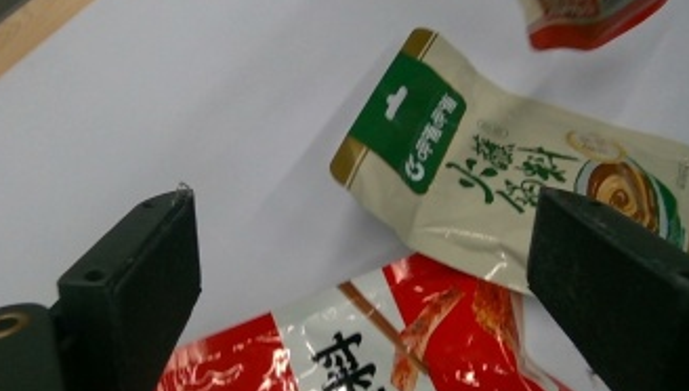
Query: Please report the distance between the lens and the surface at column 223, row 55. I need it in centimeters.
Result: 31.0
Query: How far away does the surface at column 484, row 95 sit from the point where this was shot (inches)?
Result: 10.6
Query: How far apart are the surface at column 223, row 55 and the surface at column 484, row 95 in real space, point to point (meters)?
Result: 0.174
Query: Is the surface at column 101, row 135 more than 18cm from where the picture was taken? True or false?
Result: true
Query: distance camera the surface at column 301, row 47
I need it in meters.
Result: 0.307
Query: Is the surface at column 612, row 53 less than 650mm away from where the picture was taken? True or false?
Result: true
